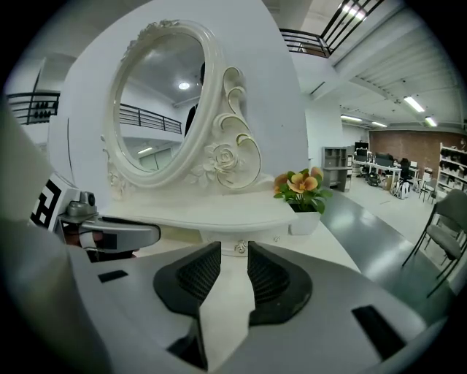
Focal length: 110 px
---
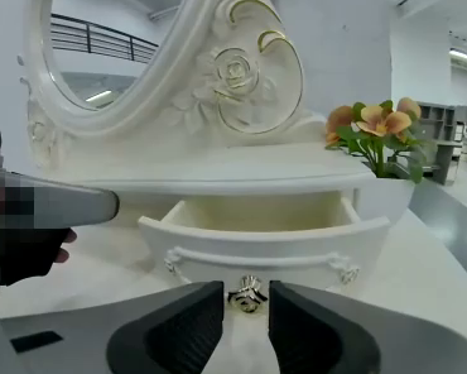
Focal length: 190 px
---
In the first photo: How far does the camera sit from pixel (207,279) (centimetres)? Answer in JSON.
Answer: {"result_cm": 7.8}
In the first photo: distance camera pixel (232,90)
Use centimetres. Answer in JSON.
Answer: {"result_cm": 20.3}
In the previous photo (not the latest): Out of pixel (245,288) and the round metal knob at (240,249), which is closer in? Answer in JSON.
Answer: {"result": "pixel (245,288)"}
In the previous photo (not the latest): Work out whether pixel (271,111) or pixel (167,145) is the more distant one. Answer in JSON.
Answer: {"result": "pixel (167,145)"}
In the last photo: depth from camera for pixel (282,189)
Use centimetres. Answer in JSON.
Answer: {"result_cm": 13.2}
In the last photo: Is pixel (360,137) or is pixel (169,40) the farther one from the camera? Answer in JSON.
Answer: {"result": "pixel (169,40)"}
